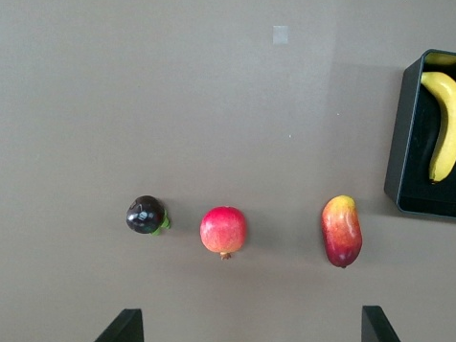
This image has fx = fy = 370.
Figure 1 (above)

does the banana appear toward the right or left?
Right.

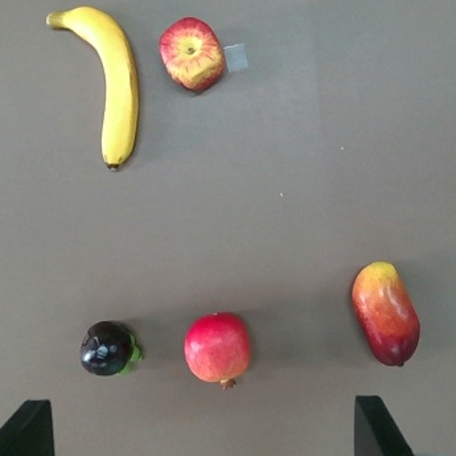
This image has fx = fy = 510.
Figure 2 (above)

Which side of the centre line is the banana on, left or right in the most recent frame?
Left.

